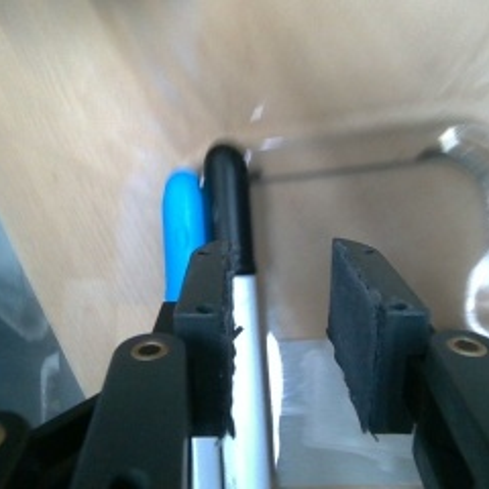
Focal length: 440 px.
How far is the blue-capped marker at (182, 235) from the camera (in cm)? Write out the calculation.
Physical span ≈ 1.5 cm
Opposite edges: (164, 236), (207, 234)
Span in the image = √((207 - 164)² + (236 - 234)²) = 43 px
Depth = focal length · physical span / span in the image = 440 · 1.5 / 43 = 15.3 cm
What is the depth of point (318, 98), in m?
0.165
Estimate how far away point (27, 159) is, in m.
0.187
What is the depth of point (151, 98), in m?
0.178
